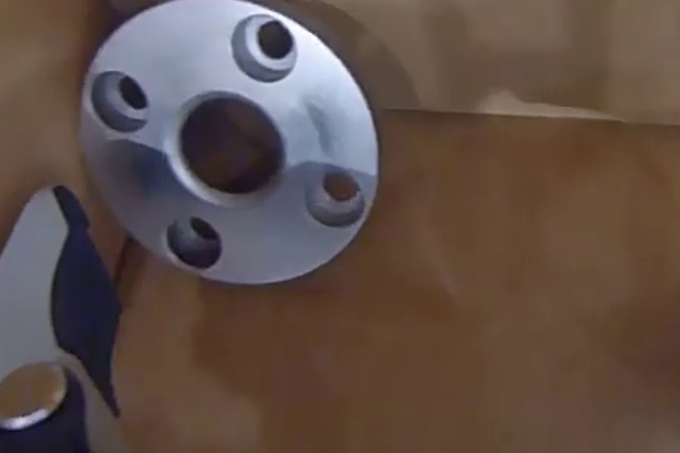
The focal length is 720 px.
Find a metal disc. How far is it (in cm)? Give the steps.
Position in the image: (226, 127)
Edges: (118, 28), (341, 251)
Apparent span = √((341 - 118)² + (251 - 28)²) = 315 px
Real span ≈ 5.9 cm
Distance = focal length × real span / apparent span = 720 × 5.9 / 315 = 13.5 cm
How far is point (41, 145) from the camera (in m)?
0.130
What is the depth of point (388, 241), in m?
0.159
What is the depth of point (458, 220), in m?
0.161
